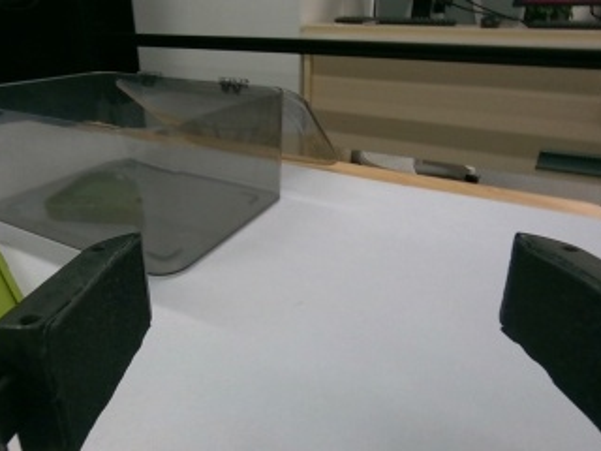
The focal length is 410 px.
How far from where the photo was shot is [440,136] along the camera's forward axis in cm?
141.3

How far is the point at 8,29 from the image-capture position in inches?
48.75

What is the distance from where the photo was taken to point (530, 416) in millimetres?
179

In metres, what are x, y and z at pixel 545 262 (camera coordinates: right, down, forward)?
(0.050, 0.008, 0.085)

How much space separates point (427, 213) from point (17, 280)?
1.039 ft

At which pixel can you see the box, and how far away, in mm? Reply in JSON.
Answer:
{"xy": [117, 160], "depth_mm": 230}

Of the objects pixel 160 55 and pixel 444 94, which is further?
pixel 160 55

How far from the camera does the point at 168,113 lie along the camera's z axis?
16.34 inches

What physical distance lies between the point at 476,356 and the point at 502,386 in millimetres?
20

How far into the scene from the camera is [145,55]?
63.46 inches

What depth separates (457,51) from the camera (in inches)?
39.32

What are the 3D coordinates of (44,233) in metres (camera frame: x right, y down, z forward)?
(-0.194, 0.006, 0.302)

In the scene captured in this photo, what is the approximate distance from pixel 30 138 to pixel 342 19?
1533 mm

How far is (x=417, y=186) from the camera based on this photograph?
1.390 feet

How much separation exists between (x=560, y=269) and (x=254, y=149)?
26.0 cm

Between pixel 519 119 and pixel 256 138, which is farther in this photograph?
pixel 519 119

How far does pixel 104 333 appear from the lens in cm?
7.4

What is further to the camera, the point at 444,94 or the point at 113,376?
the point at 444,94
